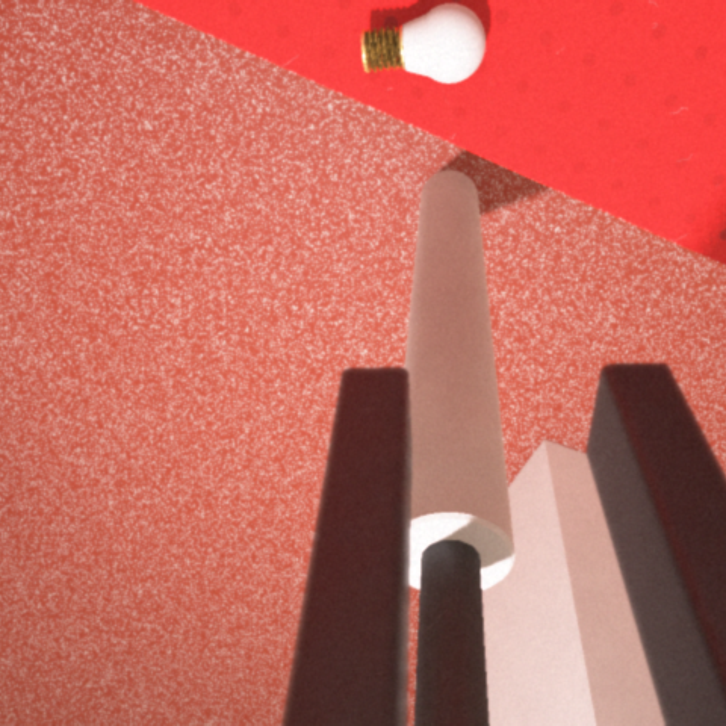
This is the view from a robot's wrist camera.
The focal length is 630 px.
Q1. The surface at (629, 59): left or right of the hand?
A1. right

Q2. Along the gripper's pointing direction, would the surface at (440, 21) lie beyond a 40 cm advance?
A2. no

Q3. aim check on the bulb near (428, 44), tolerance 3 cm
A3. yes

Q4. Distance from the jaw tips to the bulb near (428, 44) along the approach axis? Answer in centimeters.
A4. 20.5

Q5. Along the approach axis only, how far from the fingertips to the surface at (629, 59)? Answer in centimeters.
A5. 22.8

